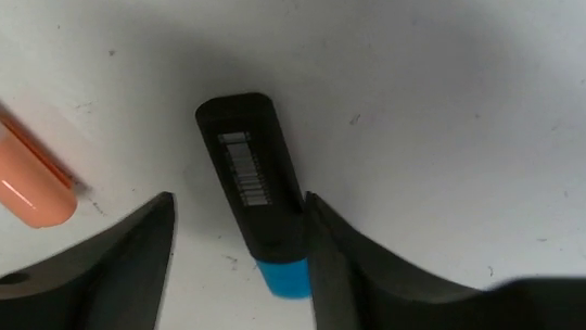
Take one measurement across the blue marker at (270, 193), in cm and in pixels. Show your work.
Actual size ≈ 2.6 cm
Endpoints: (231, 209), (297, 183)
Size in the image = sqrt((297 - 231)^2 + (209 - 183)^2) = 71 px
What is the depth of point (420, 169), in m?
0.15
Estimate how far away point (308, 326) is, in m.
0.26
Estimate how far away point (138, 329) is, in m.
0.10
